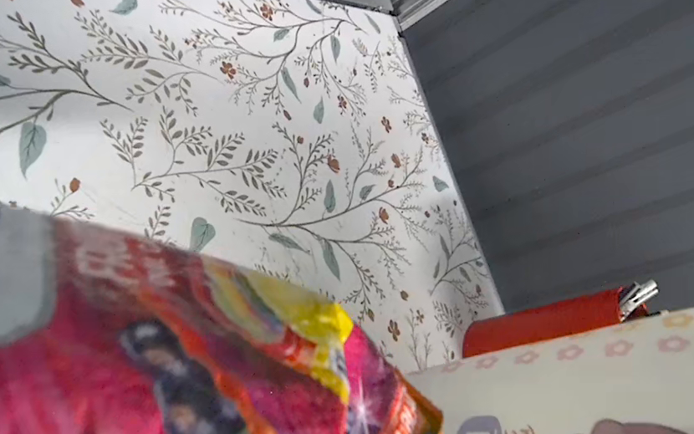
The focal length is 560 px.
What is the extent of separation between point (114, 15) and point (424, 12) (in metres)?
0.488

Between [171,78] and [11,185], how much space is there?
0.145 m

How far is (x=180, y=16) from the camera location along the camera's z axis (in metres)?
0.429

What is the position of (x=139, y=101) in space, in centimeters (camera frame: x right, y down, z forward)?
(-14.3, -7.4, 37.4)

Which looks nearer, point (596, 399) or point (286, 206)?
point (596, 399)

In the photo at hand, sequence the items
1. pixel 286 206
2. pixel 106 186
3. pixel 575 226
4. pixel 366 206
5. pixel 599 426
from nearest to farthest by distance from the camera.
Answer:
pixel 599 426 → pixel 106 186 → pixel 286 206 → pixel 366 206 → pixel 575 226

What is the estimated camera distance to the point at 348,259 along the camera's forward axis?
495 mm

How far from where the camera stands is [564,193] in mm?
696

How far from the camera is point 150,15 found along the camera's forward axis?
0.405 metres

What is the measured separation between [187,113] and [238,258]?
10.7 centimetres

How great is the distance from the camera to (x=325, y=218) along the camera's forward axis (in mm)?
488

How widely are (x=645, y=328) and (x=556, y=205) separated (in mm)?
441

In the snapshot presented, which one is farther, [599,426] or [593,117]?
[593,117]

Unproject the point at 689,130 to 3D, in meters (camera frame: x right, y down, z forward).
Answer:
(0.357, -0.086, 0.612)

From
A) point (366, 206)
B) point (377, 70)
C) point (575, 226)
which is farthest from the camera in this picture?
point (575, 226)

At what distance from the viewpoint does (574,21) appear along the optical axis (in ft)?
2.169

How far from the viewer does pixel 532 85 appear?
27.60 inches

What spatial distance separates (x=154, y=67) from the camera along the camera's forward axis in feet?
1.294

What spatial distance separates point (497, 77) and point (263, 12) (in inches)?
13.51

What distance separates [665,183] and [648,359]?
17.09 inches

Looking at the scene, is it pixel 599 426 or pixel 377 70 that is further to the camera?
pixel 377 70

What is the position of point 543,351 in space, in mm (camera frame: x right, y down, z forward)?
(100, 64, 301)

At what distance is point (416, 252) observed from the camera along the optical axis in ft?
1.901
